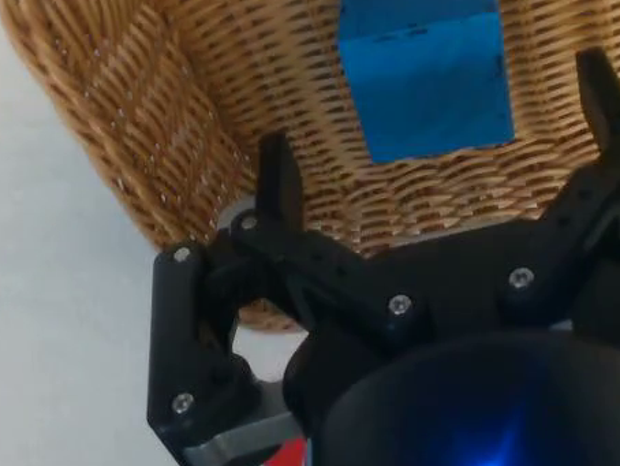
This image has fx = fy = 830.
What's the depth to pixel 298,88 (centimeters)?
Approximately 32.8 cm.

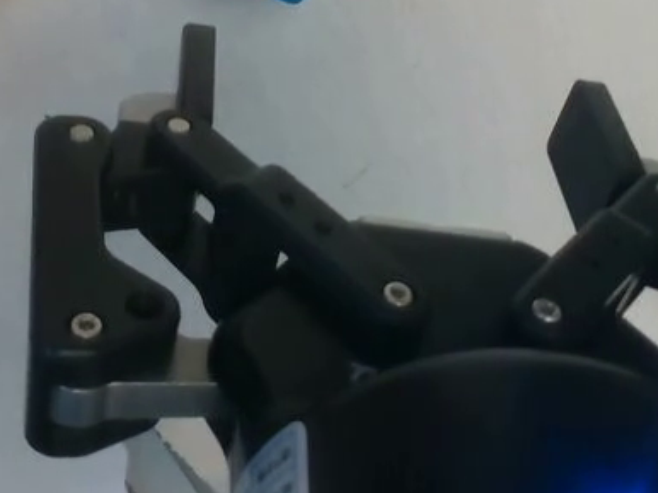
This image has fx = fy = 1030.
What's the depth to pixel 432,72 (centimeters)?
Approximately 45.0 cm.

